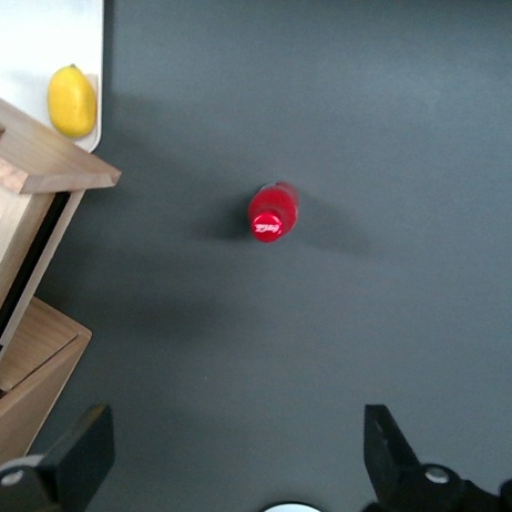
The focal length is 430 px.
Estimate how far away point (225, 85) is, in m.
0.525
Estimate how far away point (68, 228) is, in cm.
59.2
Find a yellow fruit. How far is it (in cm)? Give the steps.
Pixel: (70, 91)
Edge pixels: (48, 101), (95, 101)
Span in pixels = 95 - 48 = 47 px
Real span ≈ 5.4 cm
Depth = focal length · real span / span in pixels = 430 · 5.4 / 47 = 49.4 cm
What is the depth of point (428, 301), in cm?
58.1
